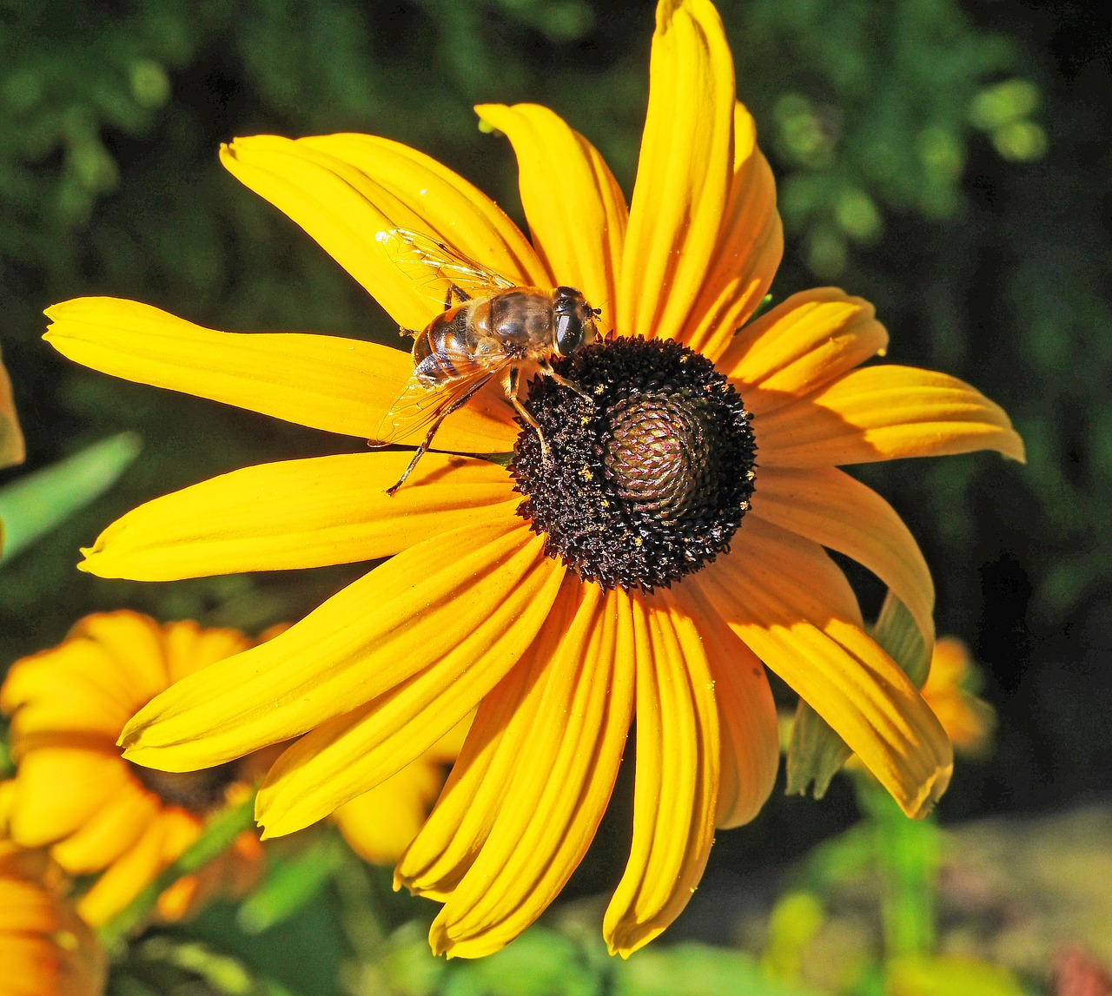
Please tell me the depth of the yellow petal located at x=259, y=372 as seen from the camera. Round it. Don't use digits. twelve centimetres
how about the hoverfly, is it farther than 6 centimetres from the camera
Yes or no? yes
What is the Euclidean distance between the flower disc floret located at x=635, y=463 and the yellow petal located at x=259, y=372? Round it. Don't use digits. three centimetres
